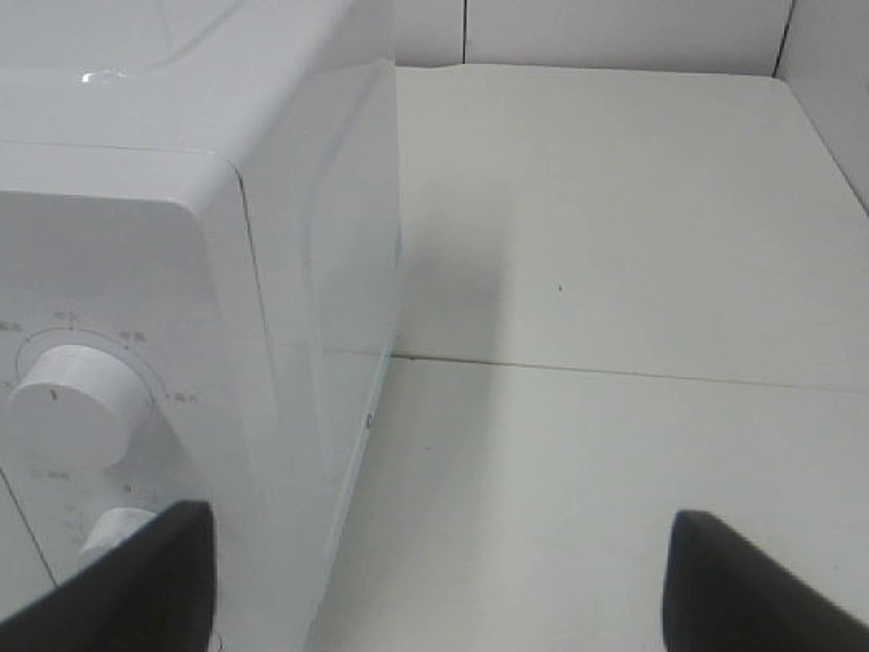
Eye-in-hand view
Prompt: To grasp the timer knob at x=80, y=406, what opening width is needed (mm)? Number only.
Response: 35

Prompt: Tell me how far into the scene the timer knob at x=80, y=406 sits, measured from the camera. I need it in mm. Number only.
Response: 236

